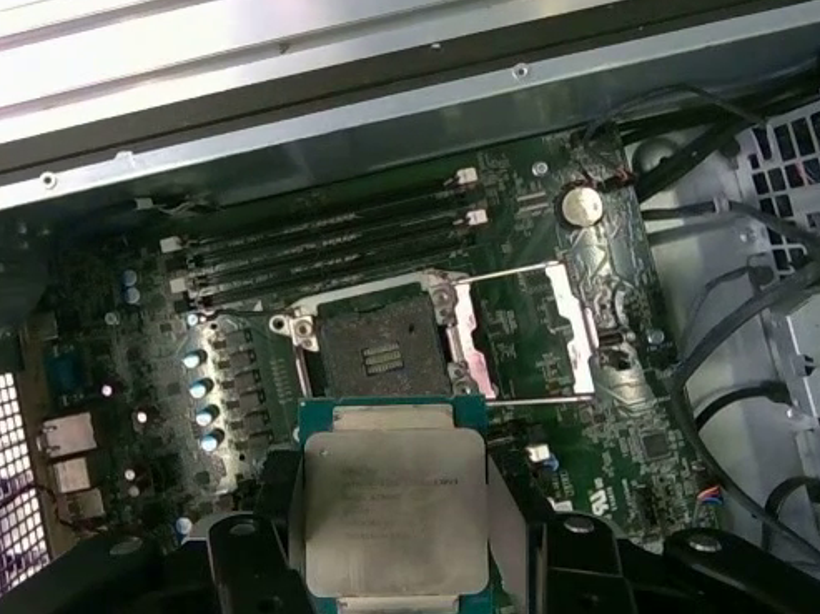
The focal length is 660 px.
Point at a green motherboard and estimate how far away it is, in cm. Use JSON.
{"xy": [180, 351], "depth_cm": 33.0}
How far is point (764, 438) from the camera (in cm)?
33.5
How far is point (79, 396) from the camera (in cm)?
32.2
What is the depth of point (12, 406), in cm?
28.9
